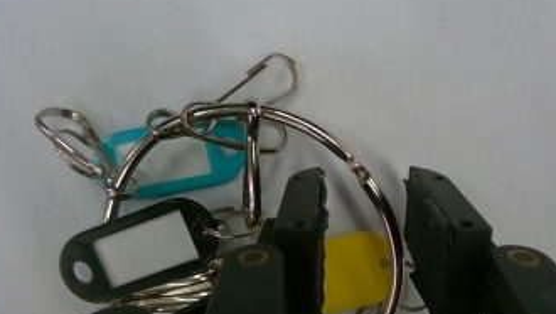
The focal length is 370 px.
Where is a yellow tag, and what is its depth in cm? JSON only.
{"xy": [358, 265], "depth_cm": 11.1}
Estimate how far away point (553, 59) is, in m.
0.118
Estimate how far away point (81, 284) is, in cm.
10.6
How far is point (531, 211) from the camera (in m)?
0.118
